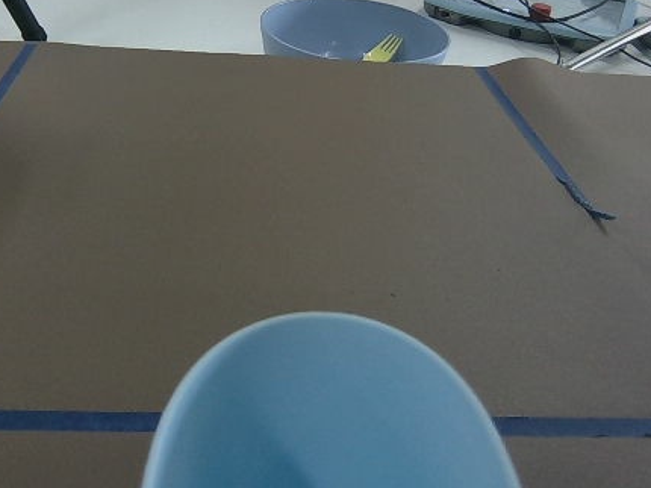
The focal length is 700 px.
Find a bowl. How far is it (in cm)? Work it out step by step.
Pixel: (341, 29)
Endpoints: (260, 25), (445, 33)
Span in the image = √((445 − 260)² + (33 − 25)²) = 185 px
Actual span ≈ 19.5 cm
Depth = focal length × actual span ÷ span in the image = 700 × 19.5 ÷ 185 = 73.8 cm
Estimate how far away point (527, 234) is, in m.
0.420
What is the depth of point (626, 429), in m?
0.301
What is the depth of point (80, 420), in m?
0.284
